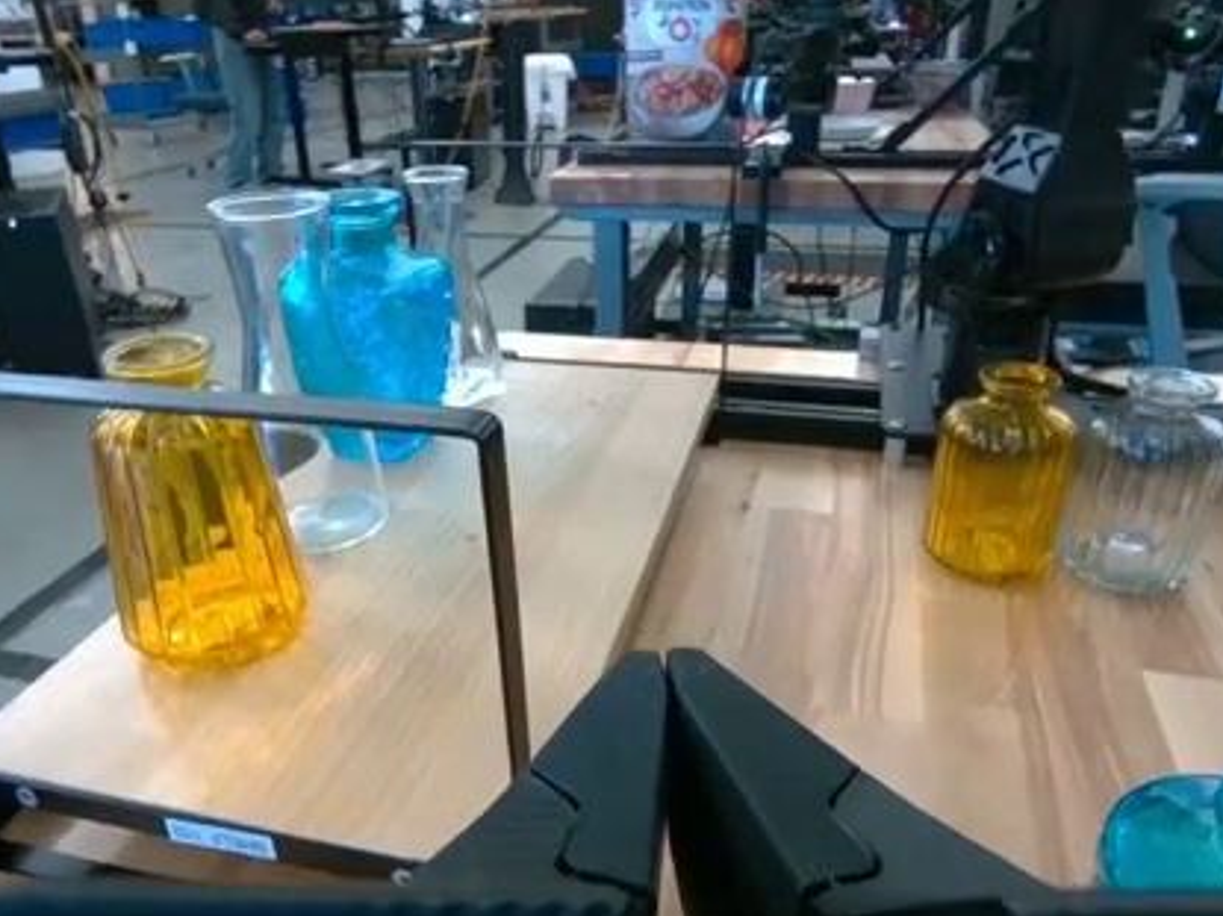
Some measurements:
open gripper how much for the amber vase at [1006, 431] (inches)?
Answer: 2.4 in
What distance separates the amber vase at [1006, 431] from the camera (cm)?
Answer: 44.0 cm
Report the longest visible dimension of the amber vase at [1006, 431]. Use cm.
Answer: 10.4 cm
